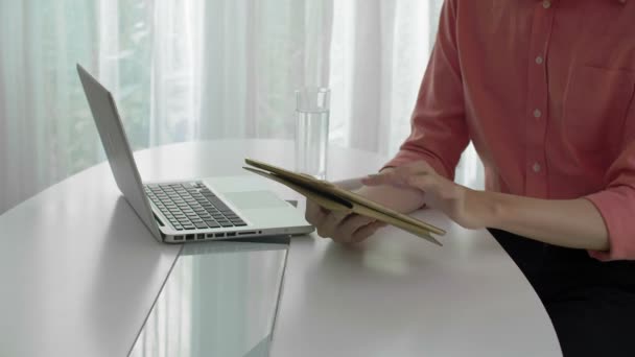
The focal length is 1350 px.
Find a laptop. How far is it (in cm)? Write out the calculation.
Pixel: (192, 194)
Edges: (77, 71), (309, 232)
Size in pixels = sqrt((309 - 77)^2 + (232 - 71)^2) = 282 px
Physical size: about 39.5 cm
Distance from the camera = focal length * physical size / size in pixels = 1350 * 39.5 / 282 = 189.1 cm
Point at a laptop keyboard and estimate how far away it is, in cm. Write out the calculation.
Pixel: (191, 207)
Edges: (144, 189), (245, 224)
Size in pixels = sqrt((245 - 144)^2 + (224 - 189)^2) = 107 px
Physical size: about 15.3 cm
Distance from the camera = focal length * physical size / size in pixels = 1350 * 15.3 / 107 = 193.0 cm
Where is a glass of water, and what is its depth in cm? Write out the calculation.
Pixel: (312, 131)
Edges: (311, 175), (312, 88)
Size in pixels = sqrt((312 - 311)^2 + (175 - 88)^2) = 87 px
Physical size: about 13.7 cm
Distance from the camera = focal length * physical size / size in pixels = 1350 * 13.7 / 87 = 212.6 cm
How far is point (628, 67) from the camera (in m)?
1.950
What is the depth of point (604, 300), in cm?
181.0
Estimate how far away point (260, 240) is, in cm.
183.1
